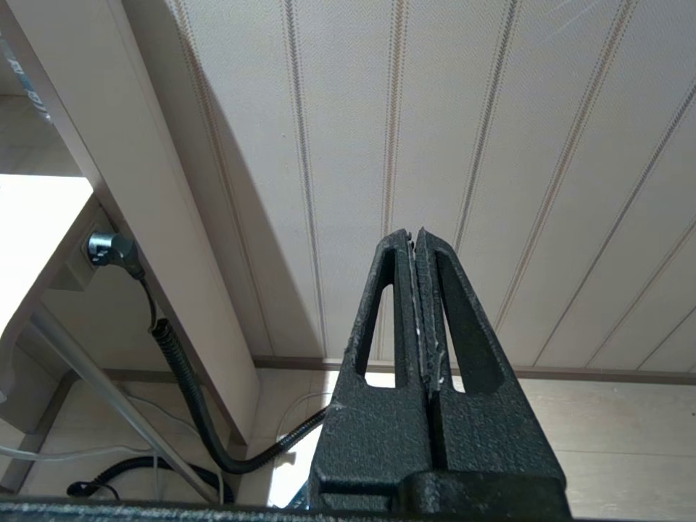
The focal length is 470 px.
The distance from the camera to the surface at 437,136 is 61.5 cm.
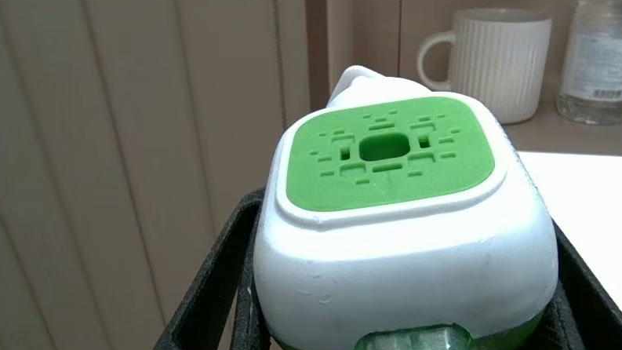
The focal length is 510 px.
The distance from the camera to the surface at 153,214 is 79.3 cm.
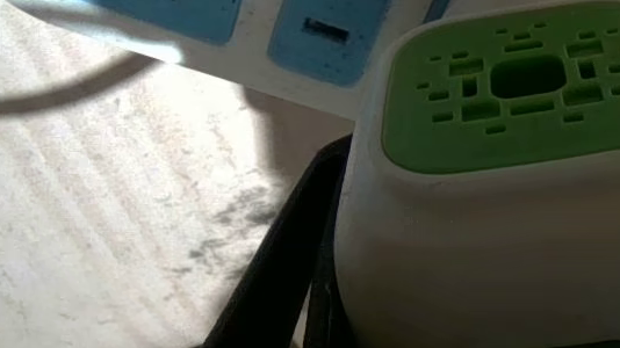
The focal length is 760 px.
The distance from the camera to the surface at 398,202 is 8.5 cm.
